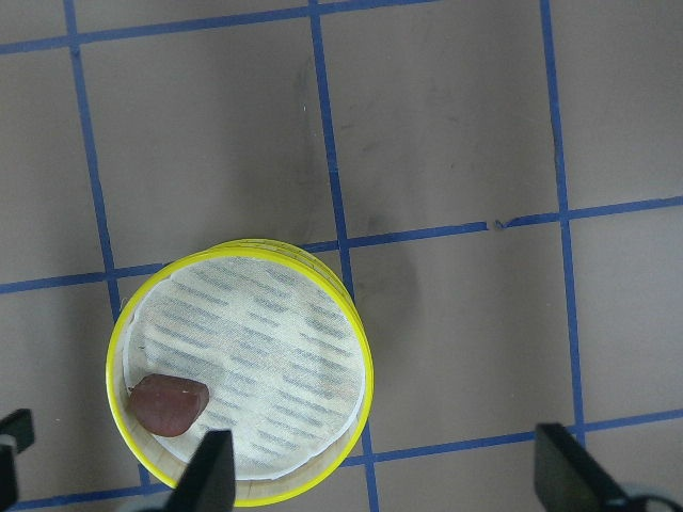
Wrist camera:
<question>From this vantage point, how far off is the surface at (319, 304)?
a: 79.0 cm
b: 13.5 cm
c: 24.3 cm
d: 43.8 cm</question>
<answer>d</answer>
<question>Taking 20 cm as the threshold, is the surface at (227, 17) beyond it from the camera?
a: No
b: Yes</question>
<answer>b</answer>
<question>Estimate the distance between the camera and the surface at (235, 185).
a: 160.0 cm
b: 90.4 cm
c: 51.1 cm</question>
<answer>c</answer>
